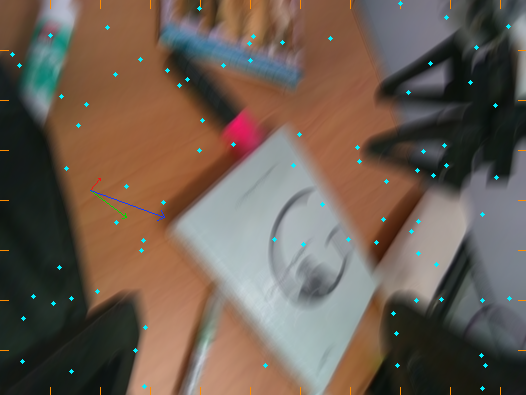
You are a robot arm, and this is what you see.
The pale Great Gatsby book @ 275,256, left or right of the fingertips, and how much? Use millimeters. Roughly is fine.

12 to the right

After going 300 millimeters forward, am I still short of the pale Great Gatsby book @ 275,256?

no

